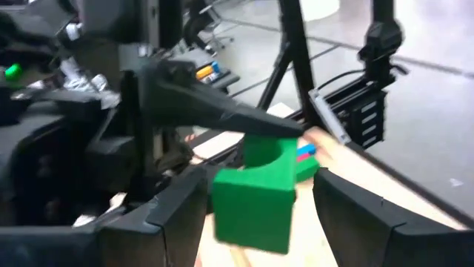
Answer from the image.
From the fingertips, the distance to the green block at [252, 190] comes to 2.8cm.
